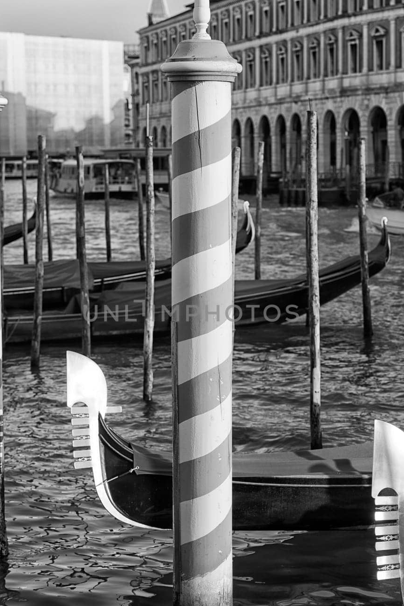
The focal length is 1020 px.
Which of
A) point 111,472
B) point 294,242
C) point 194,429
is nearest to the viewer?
point 194,429

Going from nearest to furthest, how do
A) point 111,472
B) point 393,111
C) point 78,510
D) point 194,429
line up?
point 194,429
point 111,472
point 78,510
point 393,111

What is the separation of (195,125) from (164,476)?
146 centimetres

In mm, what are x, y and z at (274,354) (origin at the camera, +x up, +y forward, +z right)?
(-397, 7950, 566)

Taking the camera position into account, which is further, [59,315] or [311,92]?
[311,92]

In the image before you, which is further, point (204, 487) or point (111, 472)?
point (111, 472)

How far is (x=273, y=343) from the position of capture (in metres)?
8.35

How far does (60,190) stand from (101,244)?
44.7 feet

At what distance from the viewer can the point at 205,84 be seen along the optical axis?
2281 mm

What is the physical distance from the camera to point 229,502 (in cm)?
238

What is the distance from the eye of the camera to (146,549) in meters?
3.71

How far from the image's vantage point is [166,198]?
25.8 meters

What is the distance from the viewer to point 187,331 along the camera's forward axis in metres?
2.33

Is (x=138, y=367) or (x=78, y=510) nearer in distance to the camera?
(x=78, y=510)

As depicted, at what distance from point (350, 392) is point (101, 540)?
319cm

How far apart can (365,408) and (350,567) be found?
2706 millimetres

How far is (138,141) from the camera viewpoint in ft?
128

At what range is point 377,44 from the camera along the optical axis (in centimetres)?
2288

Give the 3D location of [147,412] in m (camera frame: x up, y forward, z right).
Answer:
(-0.65, 6.09, -0.33)

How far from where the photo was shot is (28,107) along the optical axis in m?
44.1

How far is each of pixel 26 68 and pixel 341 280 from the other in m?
38.0

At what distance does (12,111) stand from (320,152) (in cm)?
2191

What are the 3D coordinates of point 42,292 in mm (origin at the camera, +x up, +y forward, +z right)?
(81, 7662, -1197)
